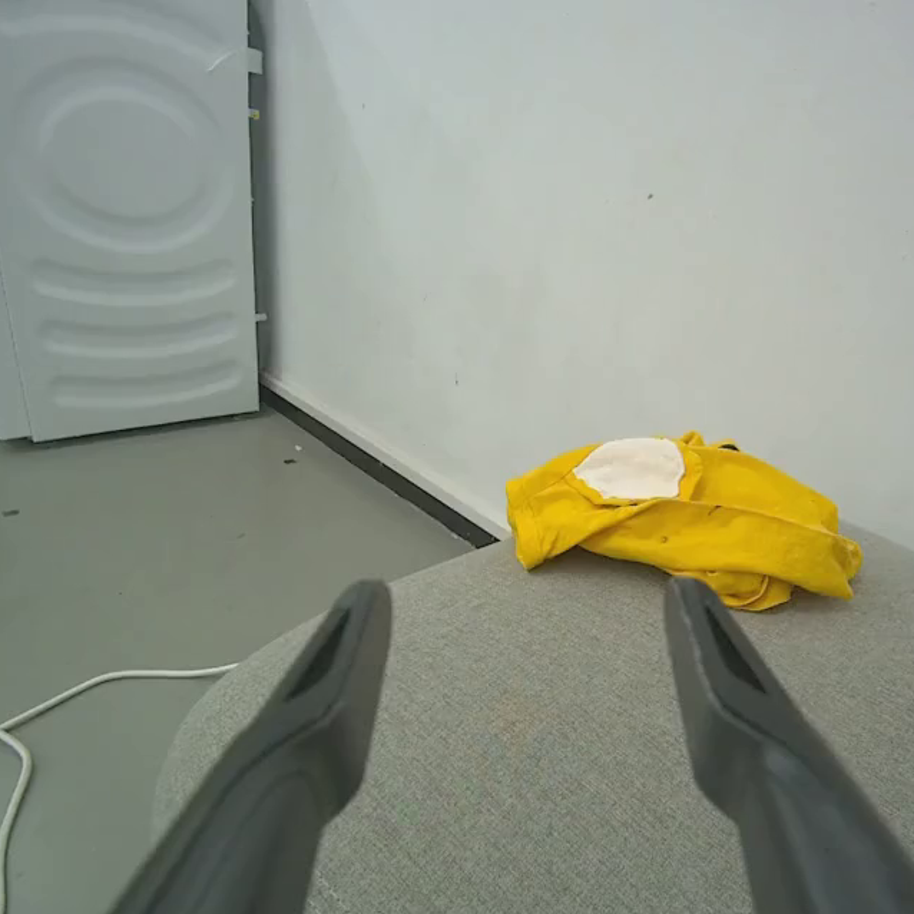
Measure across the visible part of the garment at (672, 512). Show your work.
Physical span: about 22.5 cm
Opposite edges: (511, 482), (859, 547)
Span in pixels = sqrt((859 - 511)^2 + (547 - 482)^2) = 354 px
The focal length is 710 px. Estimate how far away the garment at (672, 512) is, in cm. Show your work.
Depth = focal length * physical span / span in pixels = 710 * 22.5 / 354 = 45.1 cm
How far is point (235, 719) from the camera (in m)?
0.355
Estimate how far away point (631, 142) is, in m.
0.787
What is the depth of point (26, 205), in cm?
108.4
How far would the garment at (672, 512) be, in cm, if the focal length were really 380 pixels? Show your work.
Depth = focal length * physical span / span in pixels = 380 * 22.5 / 354 = 24.2 cm
